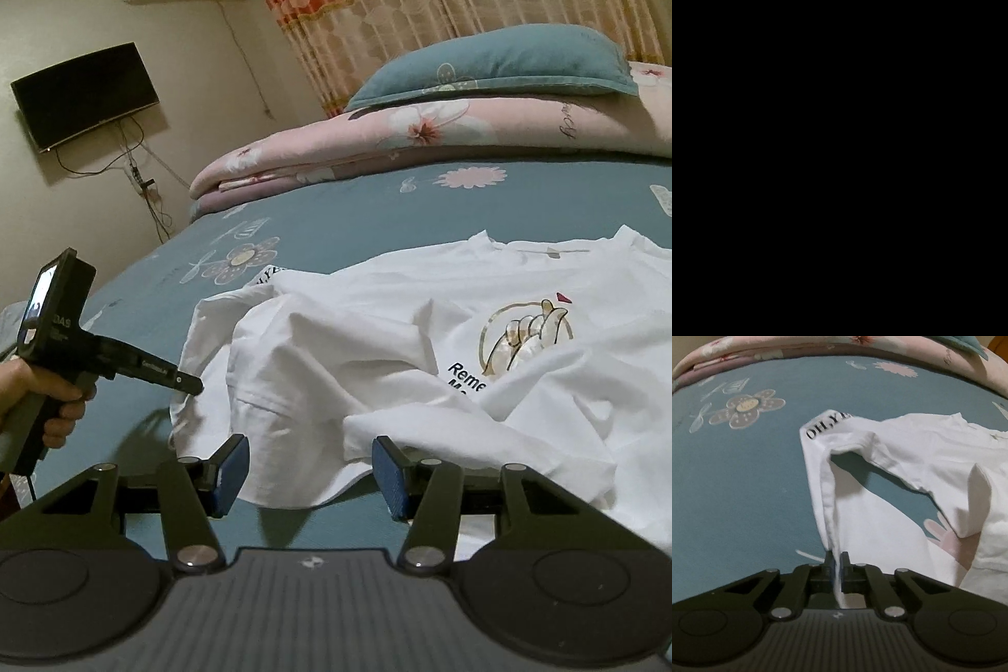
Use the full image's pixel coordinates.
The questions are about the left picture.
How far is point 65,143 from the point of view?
1.330 metres

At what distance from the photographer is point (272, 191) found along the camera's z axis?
1.155 metres

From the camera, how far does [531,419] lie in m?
0.195

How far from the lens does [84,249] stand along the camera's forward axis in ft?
4.977

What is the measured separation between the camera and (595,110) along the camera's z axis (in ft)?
1.736

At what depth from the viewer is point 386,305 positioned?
381 millimetres

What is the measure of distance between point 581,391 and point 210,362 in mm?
312

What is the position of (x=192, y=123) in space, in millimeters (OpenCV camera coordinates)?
(-819, -1268, 1910)

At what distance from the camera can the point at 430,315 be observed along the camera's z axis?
1.039 feet

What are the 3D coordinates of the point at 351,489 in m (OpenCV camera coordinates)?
(0.011, 0.098, 0.233)

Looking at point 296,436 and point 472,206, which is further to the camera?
point 472,206

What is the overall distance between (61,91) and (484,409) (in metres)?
2.033

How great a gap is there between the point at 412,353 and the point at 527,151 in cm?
72.1

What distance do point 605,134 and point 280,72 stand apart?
8.361 feet

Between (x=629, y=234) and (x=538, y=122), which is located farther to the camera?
(x=538, y=122)

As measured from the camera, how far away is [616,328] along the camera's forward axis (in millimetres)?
231

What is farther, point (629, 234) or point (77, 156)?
point (77, 156)
